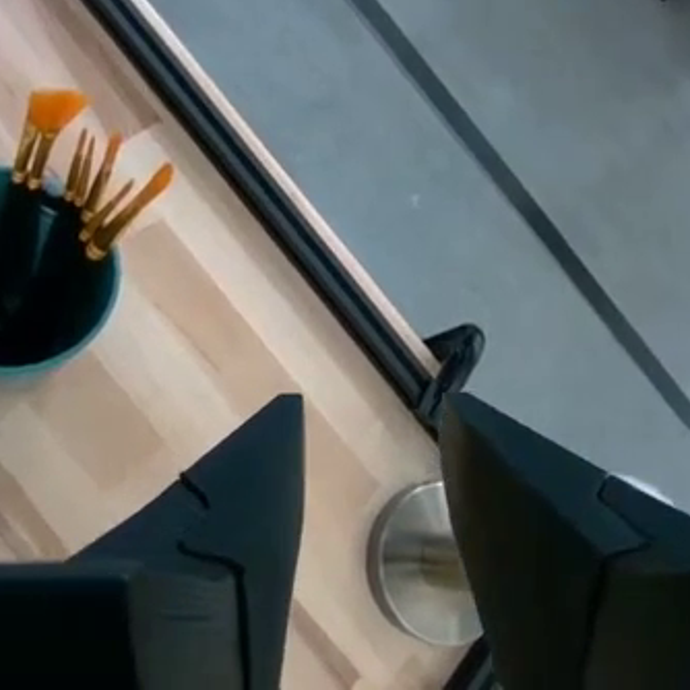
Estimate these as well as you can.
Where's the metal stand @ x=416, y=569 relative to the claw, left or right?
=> right
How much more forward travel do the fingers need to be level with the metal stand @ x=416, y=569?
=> roughly 234 millimeters
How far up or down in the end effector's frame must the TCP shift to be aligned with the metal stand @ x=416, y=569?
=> 236 millimeters down
